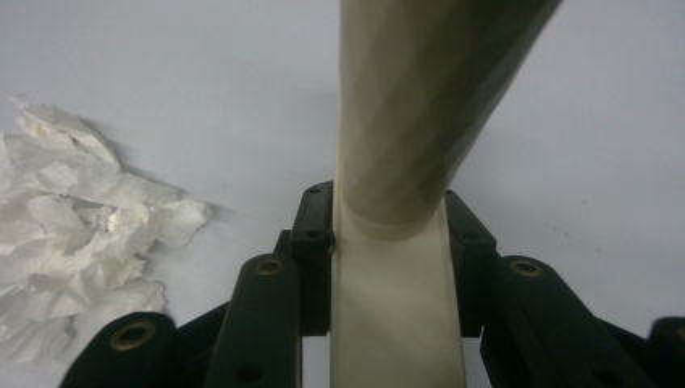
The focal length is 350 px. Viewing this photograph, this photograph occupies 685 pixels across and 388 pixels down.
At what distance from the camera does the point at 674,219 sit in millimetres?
168

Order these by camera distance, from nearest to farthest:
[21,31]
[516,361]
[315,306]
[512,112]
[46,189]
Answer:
[516,361], [315,306], [46,189], [512,112], [21,31]

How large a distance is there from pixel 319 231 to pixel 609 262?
15.2 centimetres

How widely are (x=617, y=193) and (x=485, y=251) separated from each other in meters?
0.145

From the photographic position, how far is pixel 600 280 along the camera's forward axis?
0.157 metres

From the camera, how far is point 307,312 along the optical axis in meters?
0.082

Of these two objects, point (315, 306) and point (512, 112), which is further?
point (512, 112)

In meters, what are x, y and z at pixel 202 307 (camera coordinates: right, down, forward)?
(-0.064, 0.053, 0.161)

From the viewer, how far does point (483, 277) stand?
7.7cm

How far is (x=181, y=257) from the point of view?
17.2 centimetres

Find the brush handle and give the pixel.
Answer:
[403, 122]

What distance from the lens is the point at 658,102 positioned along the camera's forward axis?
0.657ft

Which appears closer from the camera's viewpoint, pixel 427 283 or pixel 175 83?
pixel 427 283

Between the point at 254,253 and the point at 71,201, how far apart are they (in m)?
0.084

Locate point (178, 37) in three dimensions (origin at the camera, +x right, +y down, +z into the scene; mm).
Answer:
(-116, -110, 247)

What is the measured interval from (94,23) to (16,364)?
231 millimetres

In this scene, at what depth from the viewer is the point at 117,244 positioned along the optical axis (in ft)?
0.488

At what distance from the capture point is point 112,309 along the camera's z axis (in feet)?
0.512
